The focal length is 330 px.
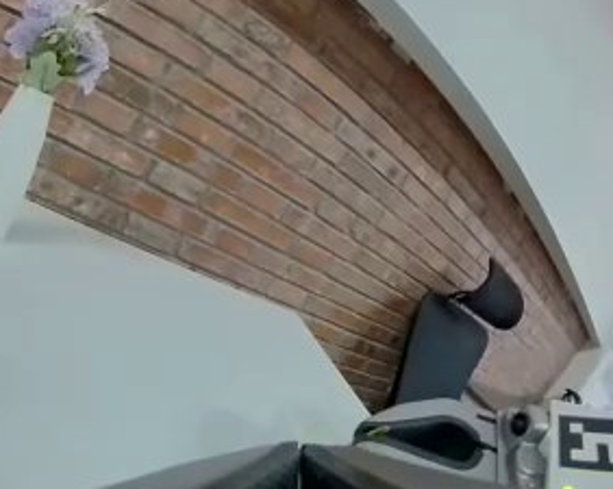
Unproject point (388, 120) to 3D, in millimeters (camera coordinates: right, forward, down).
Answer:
(204, 801, -315)

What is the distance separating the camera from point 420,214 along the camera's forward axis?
0.946 metres

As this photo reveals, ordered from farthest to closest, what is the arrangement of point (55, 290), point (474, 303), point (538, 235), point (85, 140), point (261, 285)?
1. point (538, 235)
2. point (474, 303)
3. point (261, 285)
4. point (85, 140)
5. point (55, 290)

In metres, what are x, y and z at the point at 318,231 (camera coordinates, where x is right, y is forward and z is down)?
(0.030, 0.828, -0.034)

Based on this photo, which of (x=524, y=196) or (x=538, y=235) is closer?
(x=524, y=196)

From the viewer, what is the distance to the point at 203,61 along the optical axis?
1.965ft

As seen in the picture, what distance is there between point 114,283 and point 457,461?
51.6cm

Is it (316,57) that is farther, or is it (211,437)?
(316,57)

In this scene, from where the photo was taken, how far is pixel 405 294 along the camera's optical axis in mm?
1035

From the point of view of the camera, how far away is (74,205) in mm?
584

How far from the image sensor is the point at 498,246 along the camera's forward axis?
1.162m

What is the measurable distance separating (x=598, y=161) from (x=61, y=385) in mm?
1696

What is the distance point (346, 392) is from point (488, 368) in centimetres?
128.2

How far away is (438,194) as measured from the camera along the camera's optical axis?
0.946 metres

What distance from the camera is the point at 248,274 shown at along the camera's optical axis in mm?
790

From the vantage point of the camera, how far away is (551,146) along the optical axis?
894mm

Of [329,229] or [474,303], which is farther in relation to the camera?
[474,303]

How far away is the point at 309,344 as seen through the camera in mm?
720

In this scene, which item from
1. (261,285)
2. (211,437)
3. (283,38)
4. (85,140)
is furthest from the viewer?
(261,285)

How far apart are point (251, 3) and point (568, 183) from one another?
45.30 inches

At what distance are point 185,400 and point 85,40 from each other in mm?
446

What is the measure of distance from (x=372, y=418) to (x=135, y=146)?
2.068ft

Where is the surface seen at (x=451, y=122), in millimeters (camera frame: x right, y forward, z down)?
(408, 877, -352)
